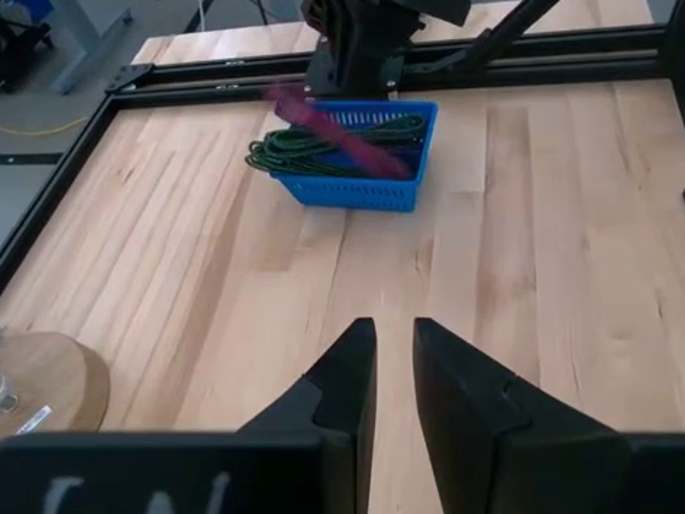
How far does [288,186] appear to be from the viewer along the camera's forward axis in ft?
1.578

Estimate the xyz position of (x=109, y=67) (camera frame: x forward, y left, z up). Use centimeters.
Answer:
(258.5, 127.4, 103.7)

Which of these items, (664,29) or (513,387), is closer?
(513,387)

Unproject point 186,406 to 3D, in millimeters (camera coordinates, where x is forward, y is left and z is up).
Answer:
(412, 137, -131)

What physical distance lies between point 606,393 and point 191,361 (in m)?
0.349

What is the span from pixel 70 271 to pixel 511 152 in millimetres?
507

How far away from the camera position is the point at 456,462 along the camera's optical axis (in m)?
0.075

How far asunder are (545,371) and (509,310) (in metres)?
0.059

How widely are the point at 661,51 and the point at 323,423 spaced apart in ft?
2.007

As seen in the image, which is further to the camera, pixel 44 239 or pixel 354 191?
pixel 44 239

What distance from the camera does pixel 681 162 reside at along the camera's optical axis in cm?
44.4

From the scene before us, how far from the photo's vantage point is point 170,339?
1.490ft

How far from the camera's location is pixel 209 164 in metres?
0.590

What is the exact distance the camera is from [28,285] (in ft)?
1.758

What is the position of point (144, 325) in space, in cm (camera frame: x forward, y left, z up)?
(47.1, 19.8, -6.8)

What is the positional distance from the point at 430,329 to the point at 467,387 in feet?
0.092

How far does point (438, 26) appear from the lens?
0.650 meters

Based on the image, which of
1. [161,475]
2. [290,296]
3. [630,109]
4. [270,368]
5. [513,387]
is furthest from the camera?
[630,109]

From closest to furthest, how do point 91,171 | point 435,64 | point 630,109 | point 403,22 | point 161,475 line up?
point 161,475, point 403,22, point 630,109, point 435,64, point 91,171

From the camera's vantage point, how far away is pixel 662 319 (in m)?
0.365

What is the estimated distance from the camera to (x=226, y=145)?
0.603m

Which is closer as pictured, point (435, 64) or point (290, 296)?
point (290, 296)

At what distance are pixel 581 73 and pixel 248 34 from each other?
1.614ft
